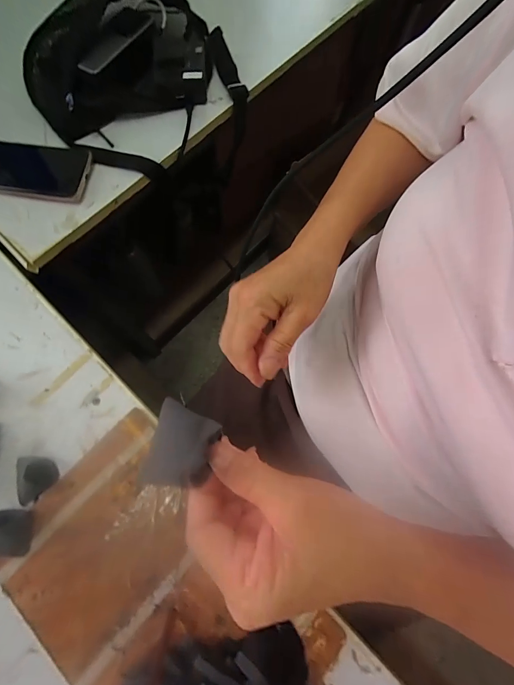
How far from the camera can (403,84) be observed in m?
0.175

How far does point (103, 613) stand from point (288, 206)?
0.916 meters

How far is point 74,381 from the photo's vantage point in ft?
1.099

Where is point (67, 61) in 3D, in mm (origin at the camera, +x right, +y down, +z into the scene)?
(-242, -358, 366)

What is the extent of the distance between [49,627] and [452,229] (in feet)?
1.392

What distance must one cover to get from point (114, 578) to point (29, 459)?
0.445 ft

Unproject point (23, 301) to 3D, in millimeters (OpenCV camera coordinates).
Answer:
(-271, -48, 350)

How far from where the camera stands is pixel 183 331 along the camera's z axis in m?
1.117

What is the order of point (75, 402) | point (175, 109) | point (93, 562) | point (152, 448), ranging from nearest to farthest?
point (152, 448) → point (93, 562) → point (75, 402) → point (175, 109)

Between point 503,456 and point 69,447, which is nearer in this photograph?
point 503,456

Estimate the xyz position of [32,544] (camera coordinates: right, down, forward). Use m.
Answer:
(-0.202, 0.178, 0.290)

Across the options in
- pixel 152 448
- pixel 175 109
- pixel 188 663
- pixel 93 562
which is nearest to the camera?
pixel 152 448

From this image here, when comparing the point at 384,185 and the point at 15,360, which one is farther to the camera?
the point at 15,360

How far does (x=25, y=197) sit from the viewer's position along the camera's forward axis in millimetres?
372

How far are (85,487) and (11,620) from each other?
4.45 inches

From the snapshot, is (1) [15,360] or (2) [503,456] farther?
(1) [15,360]

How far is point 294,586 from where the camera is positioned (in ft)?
0.492

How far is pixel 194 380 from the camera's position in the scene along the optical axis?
1092 mm

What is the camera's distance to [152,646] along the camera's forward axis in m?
0.272

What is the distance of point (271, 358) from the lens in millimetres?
244

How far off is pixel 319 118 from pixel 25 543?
1161 millimetres

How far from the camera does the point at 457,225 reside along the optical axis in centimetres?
17.5

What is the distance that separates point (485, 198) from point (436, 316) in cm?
6.5
